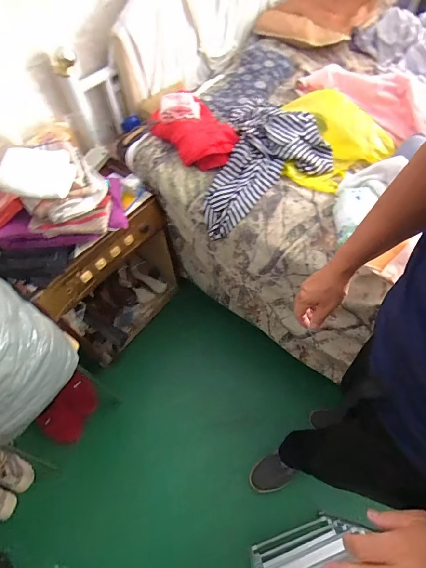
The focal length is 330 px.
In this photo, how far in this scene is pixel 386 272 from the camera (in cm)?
76.7

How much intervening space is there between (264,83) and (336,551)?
4.922ft

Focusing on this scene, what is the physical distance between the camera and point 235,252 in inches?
39.72

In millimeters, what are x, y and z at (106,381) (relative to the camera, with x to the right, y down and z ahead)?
(-427, 394, 1311)

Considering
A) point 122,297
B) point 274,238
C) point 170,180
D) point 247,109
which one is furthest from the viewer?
point 122,297

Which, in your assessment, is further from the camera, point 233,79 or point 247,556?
point 233,79

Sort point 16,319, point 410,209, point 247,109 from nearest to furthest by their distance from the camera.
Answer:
point 410,209 → point 16,319 → point 247,109

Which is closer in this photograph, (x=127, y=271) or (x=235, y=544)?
(x=235, y=544)

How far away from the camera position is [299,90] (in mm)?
1259

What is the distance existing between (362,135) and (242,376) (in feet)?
3.32

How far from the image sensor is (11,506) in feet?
3.87

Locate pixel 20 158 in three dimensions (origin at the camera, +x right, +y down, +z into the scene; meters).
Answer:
(-0.499, -0.325, 0.850)

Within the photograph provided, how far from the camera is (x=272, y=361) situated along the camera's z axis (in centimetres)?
143.1

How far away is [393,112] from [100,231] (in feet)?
3.41

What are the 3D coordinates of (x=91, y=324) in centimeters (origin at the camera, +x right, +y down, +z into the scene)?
(-52.6, 17.6, 141.8)

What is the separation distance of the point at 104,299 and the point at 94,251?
0.50 m

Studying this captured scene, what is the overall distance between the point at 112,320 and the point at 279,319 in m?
0.77

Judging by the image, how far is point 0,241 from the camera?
0.93 m

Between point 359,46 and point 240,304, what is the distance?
1.24 meters

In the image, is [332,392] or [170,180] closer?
[170,180]

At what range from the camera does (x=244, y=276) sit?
3.595 ft

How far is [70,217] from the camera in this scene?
89.1 cm

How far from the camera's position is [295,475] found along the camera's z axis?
119.0cm
